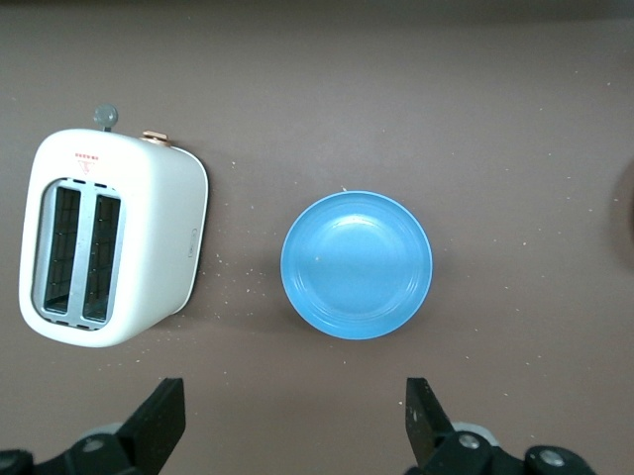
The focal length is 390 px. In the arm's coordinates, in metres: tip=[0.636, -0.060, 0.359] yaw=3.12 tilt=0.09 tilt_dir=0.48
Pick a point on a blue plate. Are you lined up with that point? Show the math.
Blue plate: pixel (355, 251)
Going straight down, the gripper lands at: (334, 253)
Gap right in the image ≈ 0.028 m
Gap up in the image ≈ 0.002 m
Image right, in the arm's axes = (cos(yaw), sin(yaw)) = (cos(3.12), sin(3.12)) = (-1.000, 0.022)
Image up, in the arm's axes = (-sin(yaw), cos(yaw)) = (-0.022, -1.000)
Move = gap right * image right + gap up * image up = 0.028 * (-1.000, 0.022) + 0.002 * (-0.022, -1.000) = (-0.028, -0.001) m
Target = tip + move = (0.636, -0.060) + (-0.028, -0.001) = (0.608, -0.061) m
Distance to move = sqrt((-0.028)^2 + (-0.001)^2) = 0.028 m
Lined up (within 0.02 m)? 0.028 >= 0.02, so no
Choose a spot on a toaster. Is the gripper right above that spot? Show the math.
Toaster: pixel (117, 202)
Going straight down, the gripper lands at: (334, 253)
Gap right in the image ≈ -0.216 m
Gap up in the image ≈ 0.076 m
Image right, in the arm's axes = (cos(yaw), sin(yaw)) = (cos(3.12), sin(3.12)) = (-1.000, 0.022)
Image up, in the arm's axes = (-sin(yaw), cos(yaw)) = (-0.022, -1.000)
Move = gap right * image right + gap up * image up = -0.216 * (-1.000, 0.022) + 0.076 * (-0.022, -1.000) = (0.214, -0.081) m
Target = tip + move = (0.636, -0.060) + (0.214, -0.081) = (0.850, -0.141) m
Distance to move = sqrt(0.214^2 + (-0.081)^2) = 0.229 m
Lined up (within 0.02 m)? 0.229 >= 0.02, so no
